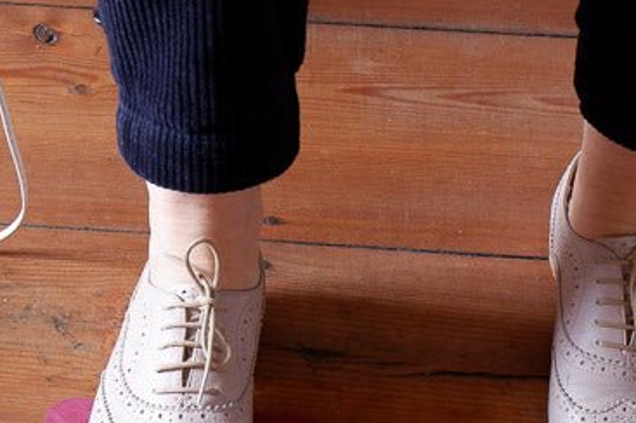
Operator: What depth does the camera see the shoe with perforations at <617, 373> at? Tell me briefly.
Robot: Around 1.39 meters.
